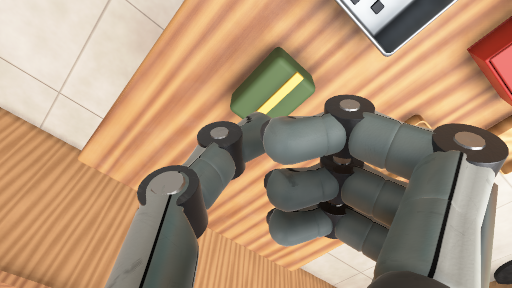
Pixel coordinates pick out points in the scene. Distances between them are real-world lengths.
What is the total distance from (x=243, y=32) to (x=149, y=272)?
0.478 m

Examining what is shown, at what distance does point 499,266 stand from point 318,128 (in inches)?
121.03

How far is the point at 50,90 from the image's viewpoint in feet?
4.705

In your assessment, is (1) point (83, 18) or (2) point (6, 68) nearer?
(1) point (83, 18)

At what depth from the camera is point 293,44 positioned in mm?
504

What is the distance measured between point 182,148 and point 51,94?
1.185m

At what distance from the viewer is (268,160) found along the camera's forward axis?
2.171 feet

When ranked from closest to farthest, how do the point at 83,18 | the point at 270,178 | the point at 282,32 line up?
the point at 270,178
the point at 282,32
the point at 83,18

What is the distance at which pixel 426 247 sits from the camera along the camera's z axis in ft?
0.151

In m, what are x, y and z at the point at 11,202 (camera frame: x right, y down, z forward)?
(-1.047, 0.250, 1.276)

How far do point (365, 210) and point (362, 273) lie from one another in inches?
104.81

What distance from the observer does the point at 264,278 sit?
2025 millimetres

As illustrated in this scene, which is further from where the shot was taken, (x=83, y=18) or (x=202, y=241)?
(x=202, y=241)

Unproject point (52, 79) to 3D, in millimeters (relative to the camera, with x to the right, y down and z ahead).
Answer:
(-955, -303, 1399)

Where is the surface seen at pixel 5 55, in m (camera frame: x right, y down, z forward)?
(-1.119, -0.395, 1.331)

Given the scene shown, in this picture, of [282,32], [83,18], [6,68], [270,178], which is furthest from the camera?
[6,68]

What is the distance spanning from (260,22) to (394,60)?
0.242 m

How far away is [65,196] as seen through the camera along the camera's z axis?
1.447 metres

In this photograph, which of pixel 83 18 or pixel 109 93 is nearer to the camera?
pixel 83 18

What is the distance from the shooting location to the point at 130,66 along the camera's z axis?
1355 millimetres

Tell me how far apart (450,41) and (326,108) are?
1.775 feet

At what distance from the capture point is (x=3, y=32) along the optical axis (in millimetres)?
1269

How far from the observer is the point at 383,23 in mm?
476
